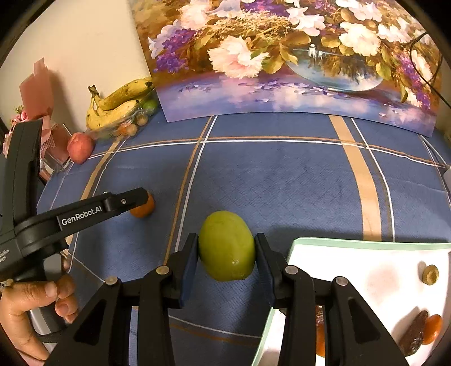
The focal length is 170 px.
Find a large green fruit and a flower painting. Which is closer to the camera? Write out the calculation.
Large green fruit: at (226, 240), depth ≈ 9.7 cm
Flower painting: at (246, 64), depth ≈ 19.9 cm
Comparison: 9.7 < 19.9
Answer: large green fruit
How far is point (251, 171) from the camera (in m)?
0.19
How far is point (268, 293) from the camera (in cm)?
7.2
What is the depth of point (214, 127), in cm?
25.5
